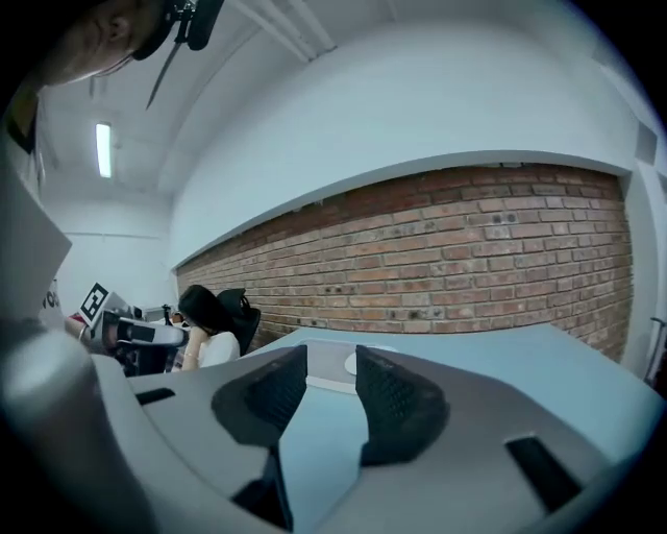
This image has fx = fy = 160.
**Question:** Please determine how far apart the spot at pixel column 446, row 316 and the spot at pixel column 390, row 151 are. Give it in millimetres.
**Answer:** I get 697 millimeters.

**Question:** Check: the spot at pixel column 316, row 155 nearer than 410 millimeters to camera?
**Answer:** nope

**Question:** Which sits in front relative to the camera, the spot at pixel column 187, row 257 or the spot at pixel column 414, row 333?
**Answer:** That's the spot at pixel column 414, row 333.

